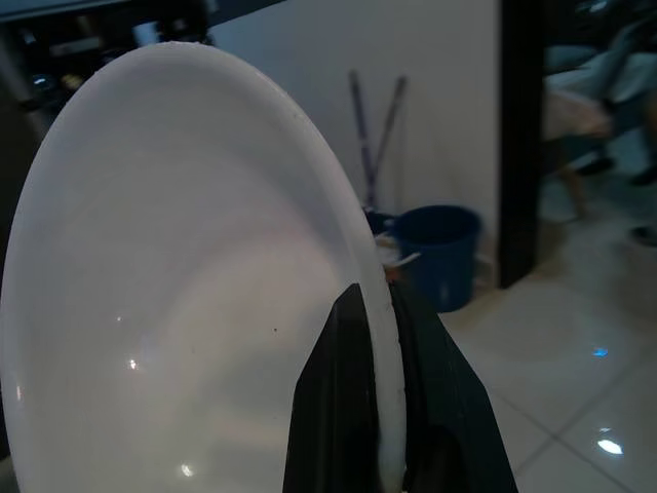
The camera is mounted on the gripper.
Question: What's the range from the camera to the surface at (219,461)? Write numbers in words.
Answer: thirteen centimetres

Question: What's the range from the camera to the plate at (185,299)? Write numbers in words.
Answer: fourteen centimetres

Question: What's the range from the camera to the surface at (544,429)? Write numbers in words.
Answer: ninety centimetres

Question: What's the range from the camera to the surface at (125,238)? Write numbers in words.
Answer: fourteen centimetres

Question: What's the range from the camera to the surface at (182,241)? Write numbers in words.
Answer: fourteen centimetres

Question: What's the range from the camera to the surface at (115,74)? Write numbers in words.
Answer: ten centimetres

